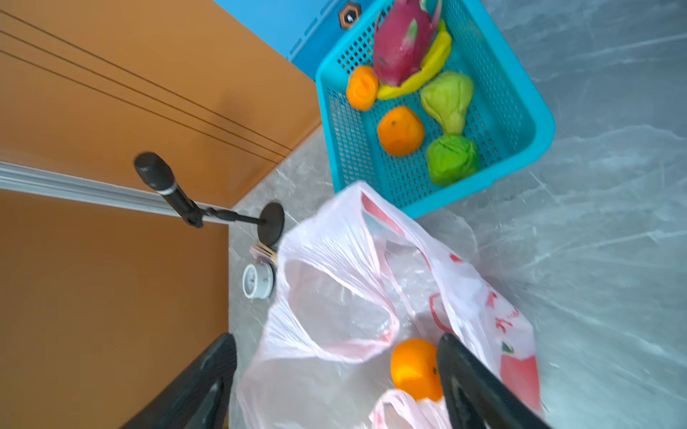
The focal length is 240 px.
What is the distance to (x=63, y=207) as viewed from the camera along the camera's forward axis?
622 mm

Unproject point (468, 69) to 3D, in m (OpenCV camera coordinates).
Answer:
(0.211, -0.207, 0.381)

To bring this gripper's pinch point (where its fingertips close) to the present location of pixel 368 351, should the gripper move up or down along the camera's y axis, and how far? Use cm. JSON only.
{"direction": "down", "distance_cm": 8.0}

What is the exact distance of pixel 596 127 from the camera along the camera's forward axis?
0.897 feet

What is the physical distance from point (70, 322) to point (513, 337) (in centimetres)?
85.8

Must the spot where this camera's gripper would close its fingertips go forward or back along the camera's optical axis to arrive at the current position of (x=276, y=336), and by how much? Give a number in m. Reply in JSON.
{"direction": "forward", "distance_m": 0.149}

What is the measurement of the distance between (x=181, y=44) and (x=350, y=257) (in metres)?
0.47

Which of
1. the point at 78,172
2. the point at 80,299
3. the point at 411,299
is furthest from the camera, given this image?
the point at 78,172

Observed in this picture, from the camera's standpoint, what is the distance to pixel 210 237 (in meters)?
0.87

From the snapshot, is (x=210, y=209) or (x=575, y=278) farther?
(x=210, y=209)

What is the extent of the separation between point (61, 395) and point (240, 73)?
2.431 feet

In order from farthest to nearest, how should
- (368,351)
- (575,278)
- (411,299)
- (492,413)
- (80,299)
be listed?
(80,299), (411,299), (575,278), (368,351), (492,413)

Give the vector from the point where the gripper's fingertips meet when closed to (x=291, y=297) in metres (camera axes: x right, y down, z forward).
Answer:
(-0.044, 0.036, 0.155)

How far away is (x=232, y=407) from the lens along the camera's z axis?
0.65m

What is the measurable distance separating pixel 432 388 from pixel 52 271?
2.738 ft

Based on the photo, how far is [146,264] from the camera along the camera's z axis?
2.302ft

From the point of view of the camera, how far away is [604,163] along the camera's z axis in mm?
264

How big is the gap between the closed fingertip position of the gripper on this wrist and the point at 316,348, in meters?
0.16

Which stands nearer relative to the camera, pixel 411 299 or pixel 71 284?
pixel 411 299

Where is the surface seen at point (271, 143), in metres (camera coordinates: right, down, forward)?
(-0.181, -0.171, 0.684)

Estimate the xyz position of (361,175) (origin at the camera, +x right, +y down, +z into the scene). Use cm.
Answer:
(4.6, -5.5, 42.8)

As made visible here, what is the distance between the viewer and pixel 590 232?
26.1 centimetres

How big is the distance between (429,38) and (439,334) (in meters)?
0.41

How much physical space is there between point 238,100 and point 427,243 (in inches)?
20.96

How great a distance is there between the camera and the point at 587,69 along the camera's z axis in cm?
28.8

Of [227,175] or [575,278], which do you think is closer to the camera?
[575,278]

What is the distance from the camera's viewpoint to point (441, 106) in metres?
0.34
